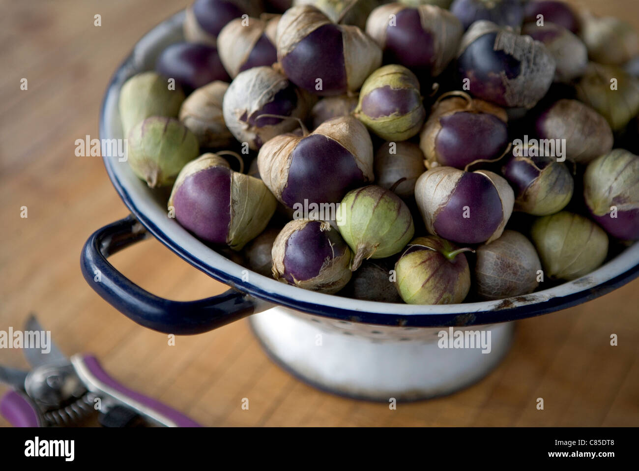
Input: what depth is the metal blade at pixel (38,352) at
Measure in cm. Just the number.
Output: 44.3
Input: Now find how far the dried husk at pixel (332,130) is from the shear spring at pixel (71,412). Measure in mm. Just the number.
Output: 182
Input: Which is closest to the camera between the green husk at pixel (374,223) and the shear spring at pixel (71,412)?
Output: green husk
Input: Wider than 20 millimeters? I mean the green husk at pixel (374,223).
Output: Yes.
